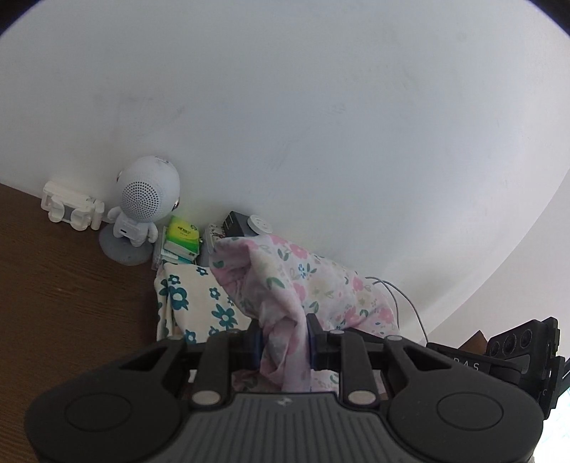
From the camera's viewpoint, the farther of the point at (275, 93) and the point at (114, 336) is the point at (275, 93).
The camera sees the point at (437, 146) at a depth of 40.8cm.
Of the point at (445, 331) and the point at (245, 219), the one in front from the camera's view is the point at (245, 219).
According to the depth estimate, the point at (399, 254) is 59.0cm from the camera.
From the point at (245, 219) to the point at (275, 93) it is 18.4cm.
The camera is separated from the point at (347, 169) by 39.6cm.
